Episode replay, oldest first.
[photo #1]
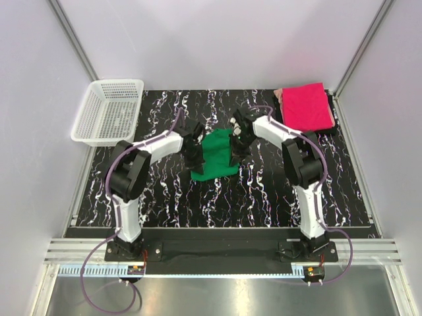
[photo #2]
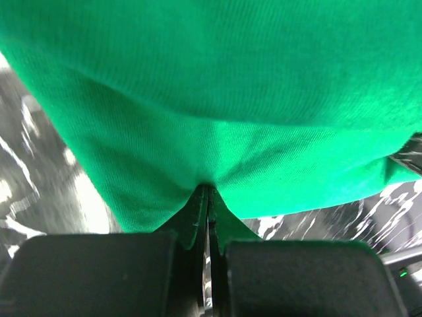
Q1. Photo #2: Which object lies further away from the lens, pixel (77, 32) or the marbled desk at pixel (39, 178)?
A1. That's the marbled desk at pixel (39, 178).

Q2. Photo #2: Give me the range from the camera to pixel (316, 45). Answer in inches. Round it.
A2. 4 in or so.

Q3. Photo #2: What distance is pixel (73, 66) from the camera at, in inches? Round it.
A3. Roughly 4 in from the viewpoint.

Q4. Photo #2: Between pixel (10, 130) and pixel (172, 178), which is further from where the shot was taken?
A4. Looks like pixel (172, 178).

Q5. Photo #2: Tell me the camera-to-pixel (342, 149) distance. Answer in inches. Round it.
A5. The depth is 6 in.

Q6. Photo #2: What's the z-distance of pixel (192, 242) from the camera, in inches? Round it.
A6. About 3 in.

